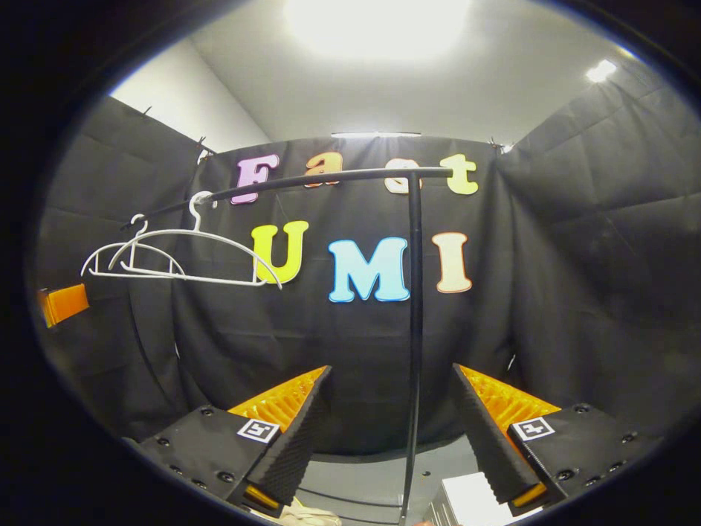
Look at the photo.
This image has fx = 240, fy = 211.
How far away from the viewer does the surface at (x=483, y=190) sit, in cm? 97.3 centimeters
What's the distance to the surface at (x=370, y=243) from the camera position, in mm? 1029 millimeters
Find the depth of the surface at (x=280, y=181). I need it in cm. 36.3 centimeters
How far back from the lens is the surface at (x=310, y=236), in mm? 1069 millimeters
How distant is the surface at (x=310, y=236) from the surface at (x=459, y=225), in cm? 67.4 centimeters
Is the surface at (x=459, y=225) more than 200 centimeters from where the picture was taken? no
